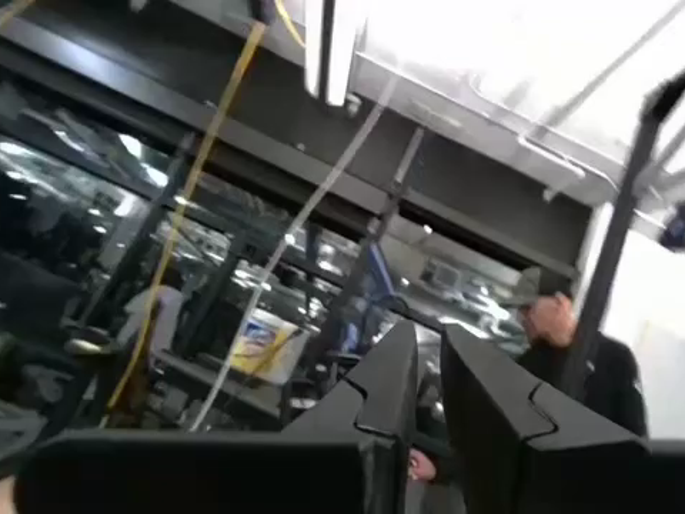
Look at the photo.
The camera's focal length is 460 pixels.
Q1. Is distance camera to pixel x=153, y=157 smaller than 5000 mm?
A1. Yep

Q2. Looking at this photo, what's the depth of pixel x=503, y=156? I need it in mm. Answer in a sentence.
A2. Pixel x=503, y=156 has a depth from the camera of 2837 mm.

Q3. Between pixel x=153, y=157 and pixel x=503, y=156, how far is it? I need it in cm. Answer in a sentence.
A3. The distance separating pixel x=503, y=156 and pixel x=153, y=157 is roughly 222.3 cm.

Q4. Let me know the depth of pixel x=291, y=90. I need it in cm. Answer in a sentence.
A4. In this image, the depth of pixel x=291, y=90 is roughly 299.0 cm.

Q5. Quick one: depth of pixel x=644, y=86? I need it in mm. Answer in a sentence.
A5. Pixel x=644, y=86 lies at roughly 1955 mm from the camera.

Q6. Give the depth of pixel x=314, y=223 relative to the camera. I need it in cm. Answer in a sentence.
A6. Pixel x=314, y=223 has a depth from the camera of 292.9 cm.

